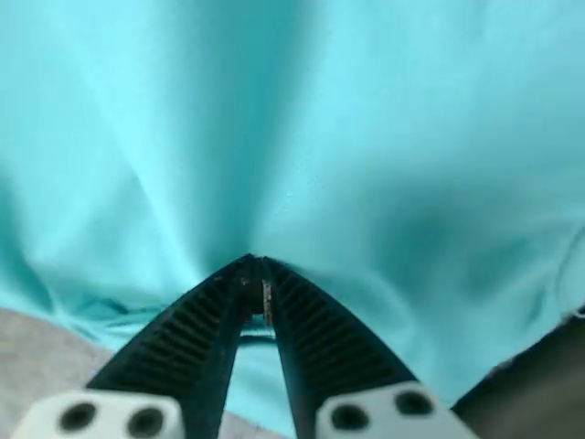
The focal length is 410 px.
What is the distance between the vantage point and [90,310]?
146mm

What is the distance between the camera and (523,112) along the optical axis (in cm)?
9.7

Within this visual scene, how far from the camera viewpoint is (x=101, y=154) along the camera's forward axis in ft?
0.38

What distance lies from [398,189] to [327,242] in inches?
1.04

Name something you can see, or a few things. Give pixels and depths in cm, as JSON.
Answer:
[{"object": "teal cloth", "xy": [384, 137], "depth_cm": 10.5}]

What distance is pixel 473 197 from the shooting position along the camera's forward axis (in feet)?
0.37

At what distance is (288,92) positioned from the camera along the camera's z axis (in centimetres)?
10.1

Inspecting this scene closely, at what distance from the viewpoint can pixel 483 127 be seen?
10.1 cm

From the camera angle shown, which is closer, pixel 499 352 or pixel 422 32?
pixel 422 32

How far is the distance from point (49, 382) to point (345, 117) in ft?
0.60

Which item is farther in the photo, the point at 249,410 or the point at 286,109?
the point at 249,410

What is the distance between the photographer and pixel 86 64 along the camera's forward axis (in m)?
0.10

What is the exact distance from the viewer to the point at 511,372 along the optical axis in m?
0.15

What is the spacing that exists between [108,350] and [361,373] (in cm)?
13.0

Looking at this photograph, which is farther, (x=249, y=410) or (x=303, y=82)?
(x=249, y=410)

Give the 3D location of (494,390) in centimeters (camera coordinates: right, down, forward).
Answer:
(7.5, 6.4, 15.0)

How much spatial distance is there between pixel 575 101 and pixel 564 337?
8.2 cm

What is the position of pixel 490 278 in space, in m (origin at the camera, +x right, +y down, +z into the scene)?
(0.061, 0.020, 0.127)
